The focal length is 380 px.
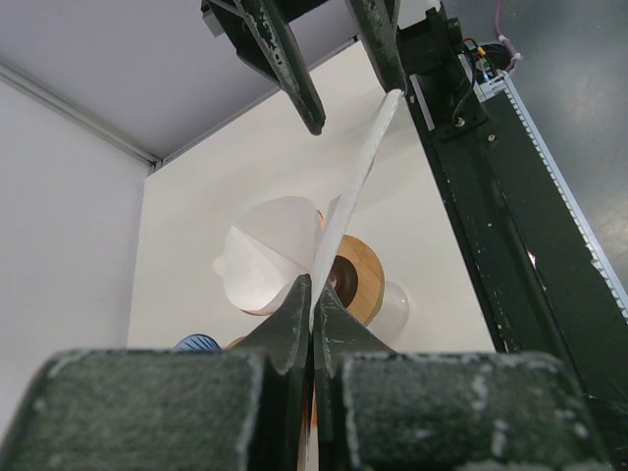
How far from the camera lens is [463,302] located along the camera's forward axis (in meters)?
0.478

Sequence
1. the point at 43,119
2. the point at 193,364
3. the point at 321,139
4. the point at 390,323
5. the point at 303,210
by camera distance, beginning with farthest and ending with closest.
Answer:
the point at 43,119 → the point at 321,139 → the point at 390,323 → the point at 303,210 → the point at 193,364

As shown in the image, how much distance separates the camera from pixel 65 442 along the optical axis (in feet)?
0.099

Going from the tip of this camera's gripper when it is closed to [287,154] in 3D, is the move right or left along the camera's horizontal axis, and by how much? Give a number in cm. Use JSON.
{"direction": "left", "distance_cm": 5.6}

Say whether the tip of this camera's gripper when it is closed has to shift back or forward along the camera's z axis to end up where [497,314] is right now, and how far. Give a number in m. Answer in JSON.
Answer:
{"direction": "forward", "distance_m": 0.301}

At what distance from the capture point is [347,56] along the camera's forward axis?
2.515ft

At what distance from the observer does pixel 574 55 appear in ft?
1.681

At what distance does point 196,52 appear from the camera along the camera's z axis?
2.762ft

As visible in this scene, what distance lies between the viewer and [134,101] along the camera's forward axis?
3.050ft

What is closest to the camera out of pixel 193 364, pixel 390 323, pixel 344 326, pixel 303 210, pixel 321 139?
pixel 193 364

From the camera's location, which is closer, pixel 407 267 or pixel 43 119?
pixel 407 267

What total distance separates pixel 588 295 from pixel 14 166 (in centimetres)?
99.4

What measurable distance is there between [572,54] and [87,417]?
66.1 centimetres

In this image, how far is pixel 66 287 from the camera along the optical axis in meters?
0.769

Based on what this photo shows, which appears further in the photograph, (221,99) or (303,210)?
(221,99)

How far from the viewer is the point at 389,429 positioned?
30mm

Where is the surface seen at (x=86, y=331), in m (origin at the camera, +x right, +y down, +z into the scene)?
(-0.468, 0.188, 0.772)

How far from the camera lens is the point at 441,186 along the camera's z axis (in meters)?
0.553

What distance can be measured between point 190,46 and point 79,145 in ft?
1.196

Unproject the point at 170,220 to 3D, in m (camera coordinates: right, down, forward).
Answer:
(-0.347, -0.043, 0.901)

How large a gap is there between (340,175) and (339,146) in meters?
0.062

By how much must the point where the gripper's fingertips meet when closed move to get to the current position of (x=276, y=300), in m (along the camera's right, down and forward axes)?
(-0.033, 0.034, 0.171)

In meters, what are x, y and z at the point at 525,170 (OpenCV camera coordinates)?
(0.268, -0.088, 0.491)

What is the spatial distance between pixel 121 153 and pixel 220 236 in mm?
462

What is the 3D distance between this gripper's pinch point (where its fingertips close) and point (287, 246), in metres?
0.217

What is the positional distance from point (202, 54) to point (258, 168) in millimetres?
303

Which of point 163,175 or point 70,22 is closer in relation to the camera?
point 70,22
